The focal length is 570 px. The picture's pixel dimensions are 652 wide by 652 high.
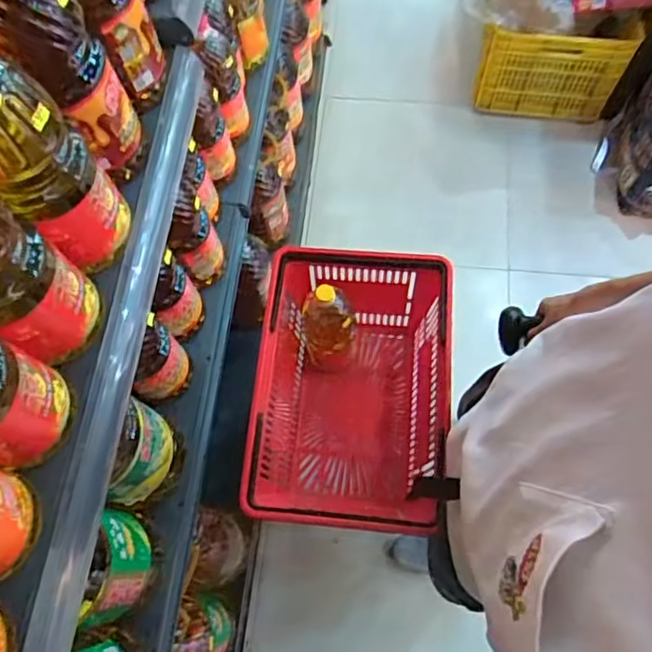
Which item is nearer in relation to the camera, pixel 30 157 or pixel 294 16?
pixel 30 157

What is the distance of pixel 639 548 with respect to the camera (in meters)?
0.252

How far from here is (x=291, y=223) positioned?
151.3 cm

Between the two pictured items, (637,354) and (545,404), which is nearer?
(637,354)

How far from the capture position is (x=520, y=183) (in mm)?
1616

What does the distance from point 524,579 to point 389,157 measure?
1448 millimetres

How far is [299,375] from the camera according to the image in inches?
45.05

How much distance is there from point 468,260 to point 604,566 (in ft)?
4.418

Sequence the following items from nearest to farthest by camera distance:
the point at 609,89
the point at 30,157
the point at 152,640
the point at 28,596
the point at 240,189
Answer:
the point at 30,157
the point at 28,596
the point at 152,640
the point at 240,189
the point at 609,89

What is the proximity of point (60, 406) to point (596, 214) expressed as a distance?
1476 millimetres

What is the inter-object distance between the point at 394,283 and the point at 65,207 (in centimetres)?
62.9

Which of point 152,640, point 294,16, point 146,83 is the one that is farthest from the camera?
point 294,16

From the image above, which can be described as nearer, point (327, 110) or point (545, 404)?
point (545, 404)

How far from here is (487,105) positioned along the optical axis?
1.680m

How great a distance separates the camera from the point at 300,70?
56.77 inches

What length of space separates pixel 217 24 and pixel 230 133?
180 mm

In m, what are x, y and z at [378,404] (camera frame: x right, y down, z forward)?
(0.105, 0.160, 1.150)

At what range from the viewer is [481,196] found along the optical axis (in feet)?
5.278

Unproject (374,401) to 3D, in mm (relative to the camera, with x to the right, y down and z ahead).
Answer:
(99, 152, 1152)

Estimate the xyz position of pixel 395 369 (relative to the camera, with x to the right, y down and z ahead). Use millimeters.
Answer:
(142, 89, 1159)

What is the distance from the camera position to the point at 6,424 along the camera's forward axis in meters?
0.492

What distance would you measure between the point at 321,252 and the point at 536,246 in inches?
31.49

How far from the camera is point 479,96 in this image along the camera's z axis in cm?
166.0
